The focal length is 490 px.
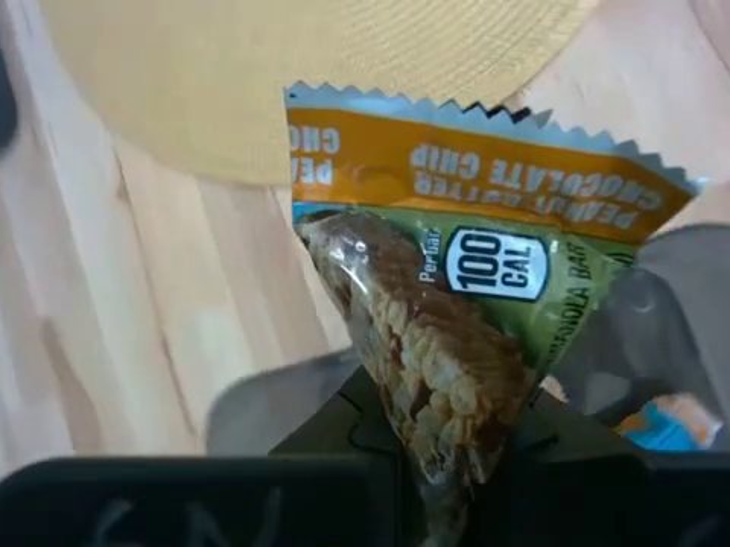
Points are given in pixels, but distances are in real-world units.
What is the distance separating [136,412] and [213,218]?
12.1 centimetres

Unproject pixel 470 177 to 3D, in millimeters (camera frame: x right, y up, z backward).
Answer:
(15, 13, -68)

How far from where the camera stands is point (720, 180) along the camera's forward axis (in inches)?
7.90

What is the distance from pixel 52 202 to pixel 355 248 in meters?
0.306

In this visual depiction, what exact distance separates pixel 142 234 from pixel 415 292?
260mm

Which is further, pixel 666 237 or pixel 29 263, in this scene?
pixel 29 263

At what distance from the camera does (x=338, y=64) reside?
0.251 m

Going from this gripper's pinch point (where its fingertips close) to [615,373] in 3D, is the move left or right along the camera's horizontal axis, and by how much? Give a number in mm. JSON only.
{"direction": "right", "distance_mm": 95}

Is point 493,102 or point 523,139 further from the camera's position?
point 493,102

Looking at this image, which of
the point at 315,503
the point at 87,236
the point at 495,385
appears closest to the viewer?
the point at 315,503

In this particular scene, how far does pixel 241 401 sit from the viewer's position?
189 mm

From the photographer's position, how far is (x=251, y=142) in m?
0.266

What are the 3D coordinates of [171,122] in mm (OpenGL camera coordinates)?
(-109, 85, -282)

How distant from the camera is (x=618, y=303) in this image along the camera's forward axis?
8.37 inches

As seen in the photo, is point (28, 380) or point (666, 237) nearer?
point (666, 237)

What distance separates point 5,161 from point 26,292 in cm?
8.5

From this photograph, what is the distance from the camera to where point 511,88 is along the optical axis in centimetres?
22.5

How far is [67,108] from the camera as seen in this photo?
1.002ft

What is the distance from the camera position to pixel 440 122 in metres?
0.065

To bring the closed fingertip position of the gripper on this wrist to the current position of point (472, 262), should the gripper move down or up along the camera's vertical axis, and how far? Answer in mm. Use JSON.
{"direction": "up", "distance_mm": 19}

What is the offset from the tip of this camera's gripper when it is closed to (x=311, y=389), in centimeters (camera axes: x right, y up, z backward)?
(-4.2, -4.1, -14.2)

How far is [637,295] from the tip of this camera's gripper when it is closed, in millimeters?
146

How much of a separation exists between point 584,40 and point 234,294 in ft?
0.695

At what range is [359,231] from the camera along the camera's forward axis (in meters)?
0.072

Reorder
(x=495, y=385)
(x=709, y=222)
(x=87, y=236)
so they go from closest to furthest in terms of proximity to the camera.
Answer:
(x=495, y=385) < (x=709, y=222) < (x=87, y=236)

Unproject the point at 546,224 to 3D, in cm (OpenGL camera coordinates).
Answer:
(2.5, 0.7, -6.7)

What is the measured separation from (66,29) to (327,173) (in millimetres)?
321
